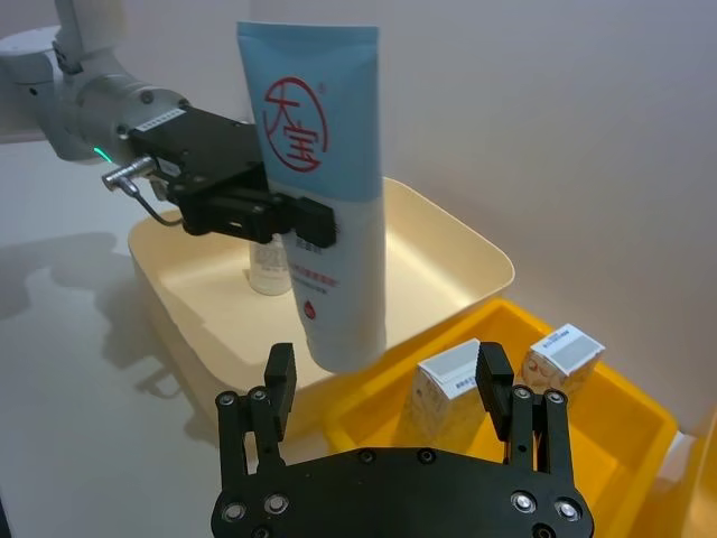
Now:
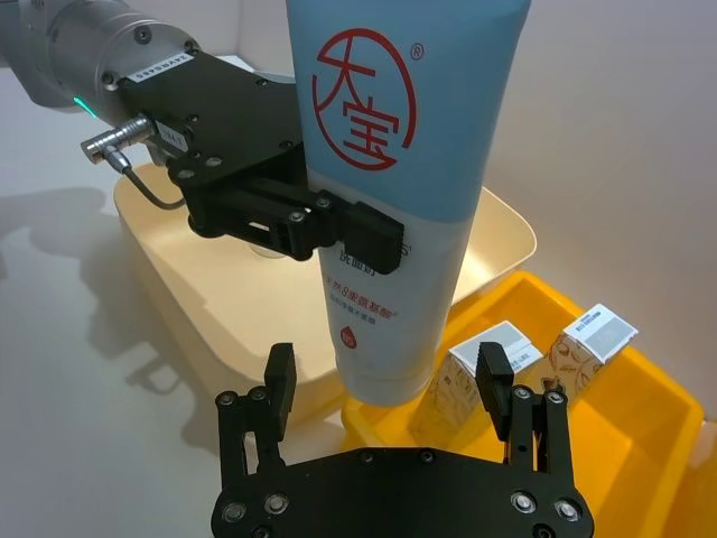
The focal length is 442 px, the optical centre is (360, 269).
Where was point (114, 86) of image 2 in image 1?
[126, 136]
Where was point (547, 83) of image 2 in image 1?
[516, 128]
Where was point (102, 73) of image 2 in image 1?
[117, 127]
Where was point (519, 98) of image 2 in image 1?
[493, 142]
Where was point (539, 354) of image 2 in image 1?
hidden
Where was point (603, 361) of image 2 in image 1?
[567, 374]
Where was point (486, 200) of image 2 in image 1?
[469, 235]
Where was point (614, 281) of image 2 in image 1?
[593, 308]
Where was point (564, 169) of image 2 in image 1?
[537, 204]
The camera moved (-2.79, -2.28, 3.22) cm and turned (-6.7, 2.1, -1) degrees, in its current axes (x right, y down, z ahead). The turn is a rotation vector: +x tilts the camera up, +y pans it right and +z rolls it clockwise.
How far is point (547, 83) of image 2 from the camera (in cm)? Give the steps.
Same point in image 1: (516, 128)
Lens distortion: small
Without the rotation = (516, 128) rotated by (6.7, -2.1, 1) degrees = (508, 74)
Parallax in x = 508 − 547 = -39 px
Pixels from centre = 508 − 360 = 148 px
Depth = (focal length × move right − pixels from centre × move ahead) / parallax = (442 × (-2.79) − 148 × 3.22) / (-39) = (-1233.18 − 476.56) / (-39) = -1709.74 / (-39) = 43.8 cm
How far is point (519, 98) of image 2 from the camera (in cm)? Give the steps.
Same point in image 1: (493, 142)
Lens distortion: small
Without the rotation = (493, 142) rotated by (6.7, -2.1, 1) degrees = (483, 88)
Parallax in x = 483 − 519 = -36 px
Pixels from centre = 483 − 360 = 123 px
Depth = (focal length × move right − pixels from centre × move ahead) / parallax = (442 × (-2.79) − 123 × 3.22) / (-36) = (-1233.18 − 396.06) / (-36) = -1629.24 / (-36) = 45.3 cm
